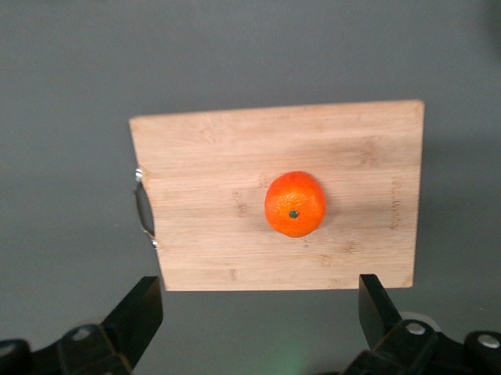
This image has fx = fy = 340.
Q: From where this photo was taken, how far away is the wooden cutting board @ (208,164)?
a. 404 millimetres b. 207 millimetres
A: a.
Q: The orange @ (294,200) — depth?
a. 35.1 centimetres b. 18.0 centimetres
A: a.
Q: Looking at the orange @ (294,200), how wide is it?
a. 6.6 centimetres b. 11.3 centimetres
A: a.
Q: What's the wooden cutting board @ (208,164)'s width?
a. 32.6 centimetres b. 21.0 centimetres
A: a.
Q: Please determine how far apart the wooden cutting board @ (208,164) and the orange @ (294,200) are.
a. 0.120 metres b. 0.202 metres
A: a.
